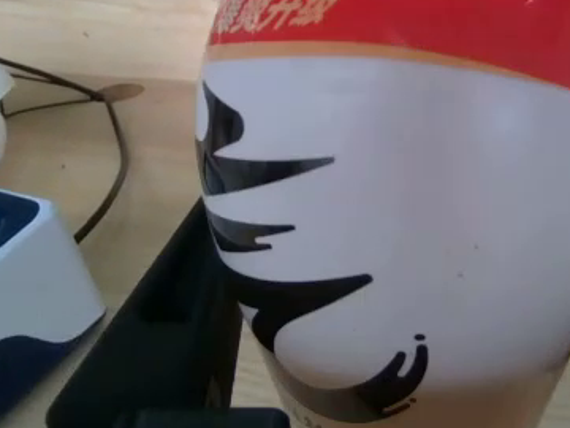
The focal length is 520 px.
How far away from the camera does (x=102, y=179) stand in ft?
1.251

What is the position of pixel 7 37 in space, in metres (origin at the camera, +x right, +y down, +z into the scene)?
(-0.294, -0.190, 0.587)

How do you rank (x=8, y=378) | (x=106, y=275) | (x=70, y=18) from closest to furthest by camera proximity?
(x=8, y=378) < (x=106, y=275) < (x=70, y=18)

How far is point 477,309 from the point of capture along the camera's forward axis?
6.9cm

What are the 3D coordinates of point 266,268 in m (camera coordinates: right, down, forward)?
(-0.002, 0.008, 0.076)

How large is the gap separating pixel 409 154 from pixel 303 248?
0.064 ft

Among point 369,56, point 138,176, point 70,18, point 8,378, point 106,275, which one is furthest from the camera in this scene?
point 70,18

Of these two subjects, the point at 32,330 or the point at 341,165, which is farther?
the point at 32,330

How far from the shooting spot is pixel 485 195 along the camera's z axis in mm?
63

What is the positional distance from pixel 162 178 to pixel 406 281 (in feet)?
1.054

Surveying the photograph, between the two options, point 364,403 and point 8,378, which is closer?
point 364,403

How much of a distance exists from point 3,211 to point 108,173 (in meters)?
0.163

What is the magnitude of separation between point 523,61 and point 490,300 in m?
0.032

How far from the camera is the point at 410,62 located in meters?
0.060

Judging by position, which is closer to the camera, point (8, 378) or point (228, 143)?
point (228, 143)

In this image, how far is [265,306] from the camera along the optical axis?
80 millimetres

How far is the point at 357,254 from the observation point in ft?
0.224

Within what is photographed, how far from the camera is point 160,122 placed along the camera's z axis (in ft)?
1.482

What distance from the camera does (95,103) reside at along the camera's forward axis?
0.501 m

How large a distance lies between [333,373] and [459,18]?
0.054 metres

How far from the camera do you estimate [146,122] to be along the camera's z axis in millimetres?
455

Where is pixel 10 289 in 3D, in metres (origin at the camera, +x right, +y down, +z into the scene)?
(-0.101, 0.028, 0.211)

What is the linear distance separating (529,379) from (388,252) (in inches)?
1.34
